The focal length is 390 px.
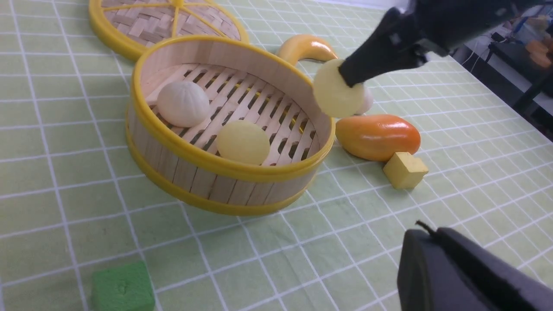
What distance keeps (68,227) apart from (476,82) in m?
0.93

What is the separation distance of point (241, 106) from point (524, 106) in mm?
858

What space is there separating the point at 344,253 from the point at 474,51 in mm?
932

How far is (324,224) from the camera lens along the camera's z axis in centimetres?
42.2

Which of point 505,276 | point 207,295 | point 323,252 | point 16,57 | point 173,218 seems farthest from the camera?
point 16,57

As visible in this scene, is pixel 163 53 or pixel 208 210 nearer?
pixel 208 210

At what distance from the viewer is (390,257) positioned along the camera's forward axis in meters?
0.42

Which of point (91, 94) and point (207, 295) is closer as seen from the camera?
point (207, 295)

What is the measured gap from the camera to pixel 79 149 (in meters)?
0.37

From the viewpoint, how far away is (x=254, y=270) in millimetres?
351

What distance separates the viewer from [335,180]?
0.48m

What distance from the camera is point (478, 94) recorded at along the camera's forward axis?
882 millimetres

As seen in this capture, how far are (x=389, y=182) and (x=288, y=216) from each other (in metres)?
0.18

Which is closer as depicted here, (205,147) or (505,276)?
(505,276)

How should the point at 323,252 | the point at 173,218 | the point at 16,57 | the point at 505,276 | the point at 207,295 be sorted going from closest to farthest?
the point at 505,276 < the point at 207,295 < the point at 173,218 < the point at 323,252 < the point at 16,57

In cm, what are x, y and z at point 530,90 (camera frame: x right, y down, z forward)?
(62.8, -17.6, 97.8)

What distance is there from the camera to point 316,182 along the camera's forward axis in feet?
1.53

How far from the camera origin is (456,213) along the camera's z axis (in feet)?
1.75

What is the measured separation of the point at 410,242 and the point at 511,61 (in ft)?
3.63

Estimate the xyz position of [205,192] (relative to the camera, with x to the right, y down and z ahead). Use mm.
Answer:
(-68, 30, 364)

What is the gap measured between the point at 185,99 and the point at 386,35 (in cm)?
19.5

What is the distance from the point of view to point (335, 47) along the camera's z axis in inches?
30.83

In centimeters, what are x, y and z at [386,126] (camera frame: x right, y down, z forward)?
(14.1, -4.4, 50.8)
